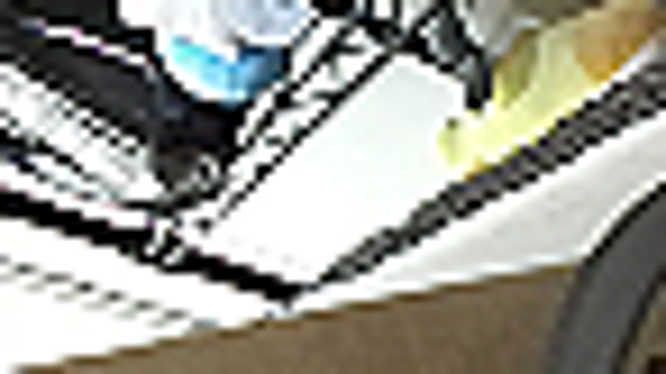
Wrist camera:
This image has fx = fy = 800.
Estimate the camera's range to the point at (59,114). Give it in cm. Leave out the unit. 52.7
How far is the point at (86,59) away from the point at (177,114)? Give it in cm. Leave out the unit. 6.2
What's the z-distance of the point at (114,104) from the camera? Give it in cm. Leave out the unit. 51.4
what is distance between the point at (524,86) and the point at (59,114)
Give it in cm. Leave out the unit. 46.0
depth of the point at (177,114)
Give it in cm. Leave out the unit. 50.7
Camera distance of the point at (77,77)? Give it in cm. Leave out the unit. 50.9
